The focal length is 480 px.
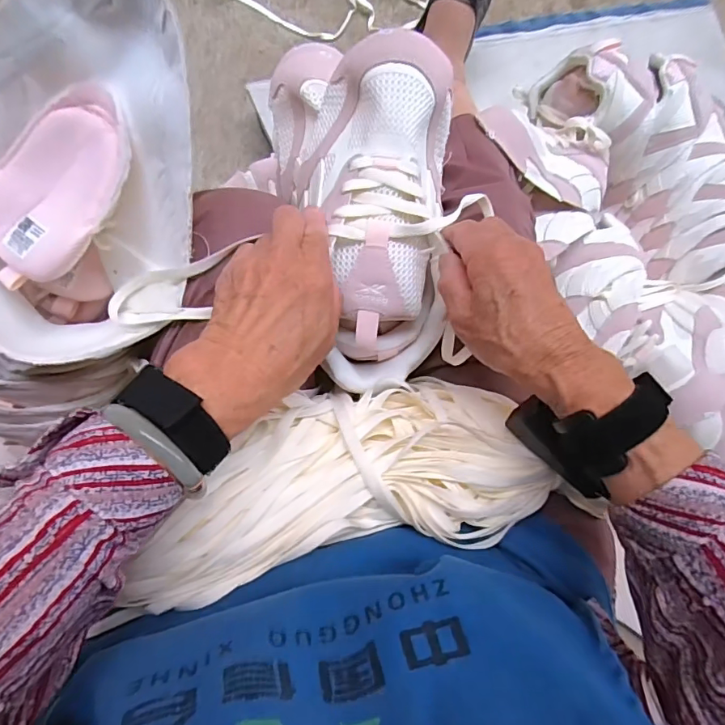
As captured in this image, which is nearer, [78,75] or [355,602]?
[355,602]

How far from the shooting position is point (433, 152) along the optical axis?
1.191ft

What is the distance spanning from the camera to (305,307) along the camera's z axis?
0.278 m

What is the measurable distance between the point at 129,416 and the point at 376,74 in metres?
0.264

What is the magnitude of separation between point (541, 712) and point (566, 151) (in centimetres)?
56.7

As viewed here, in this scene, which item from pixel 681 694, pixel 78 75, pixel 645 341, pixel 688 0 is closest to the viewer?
pixel 681 694

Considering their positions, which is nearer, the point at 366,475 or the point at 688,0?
the point at 366,475

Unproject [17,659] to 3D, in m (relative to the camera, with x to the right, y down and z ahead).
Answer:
(-0.138, 0.119, 0.194)

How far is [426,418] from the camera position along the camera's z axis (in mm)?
340

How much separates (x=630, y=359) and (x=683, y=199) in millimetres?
235

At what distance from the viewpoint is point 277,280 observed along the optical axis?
0.279 m

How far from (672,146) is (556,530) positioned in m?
0.526

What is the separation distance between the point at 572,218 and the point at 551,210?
29mm

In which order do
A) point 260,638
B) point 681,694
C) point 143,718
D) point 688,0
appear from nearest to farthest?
point 143,718 < point 260,638 < point 681,694 < point 688,0

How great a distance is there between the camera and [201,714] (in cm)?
18.7

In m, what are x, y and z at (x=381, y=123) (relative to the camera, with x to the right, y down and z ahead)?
(0.013, -0.160, 0.324)

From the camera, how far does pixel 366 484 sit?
31.1cm

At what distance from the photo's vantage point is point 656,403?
0.857ft

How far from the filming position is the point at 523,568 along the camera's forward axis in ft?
1.056

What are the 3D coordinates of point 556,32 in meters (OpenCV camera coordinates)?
(0.303, -0.515, 0.756)

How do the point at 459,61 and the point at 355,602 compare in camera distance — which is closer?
the point at 355,602

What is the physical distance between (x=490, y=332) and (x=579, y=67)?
0.525 metres

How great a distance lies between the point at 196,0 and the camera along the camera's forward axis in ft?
2.413
